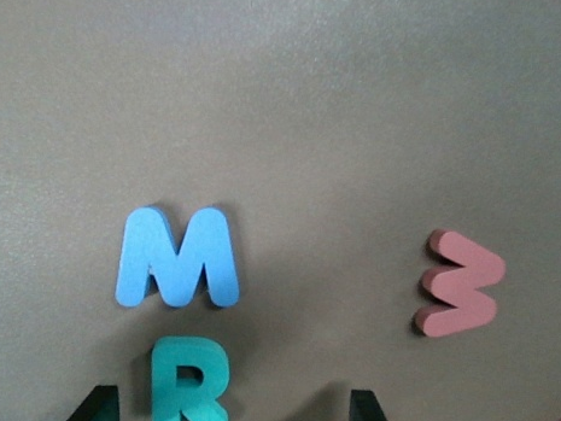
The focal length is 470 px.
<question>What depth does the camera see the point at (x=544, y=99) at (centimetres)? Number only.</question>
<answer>15.6</answer>
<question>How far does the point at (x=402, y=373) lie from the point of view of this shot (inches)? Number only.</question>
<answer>6.4</answer>
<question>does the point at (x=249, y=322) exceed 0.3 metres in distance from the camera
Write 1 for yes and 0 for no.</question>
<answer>0</answer>
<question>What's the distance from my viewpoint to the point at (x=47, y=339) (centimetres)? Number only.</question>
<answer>14.8</answer>
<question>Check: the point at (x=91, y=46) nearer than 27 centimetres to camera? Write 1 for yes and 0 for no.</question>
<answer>1</answer>
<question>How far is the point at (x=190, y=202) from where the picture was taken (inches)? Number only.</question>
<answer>5.8</answer>
